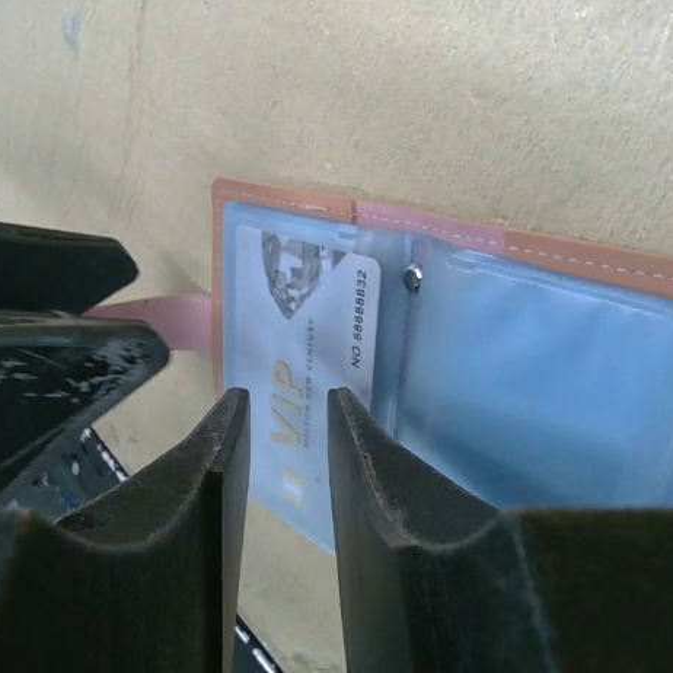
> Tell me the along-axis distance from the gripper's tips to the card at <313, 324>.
The card at <313, 324>: 2.5 centimetres.
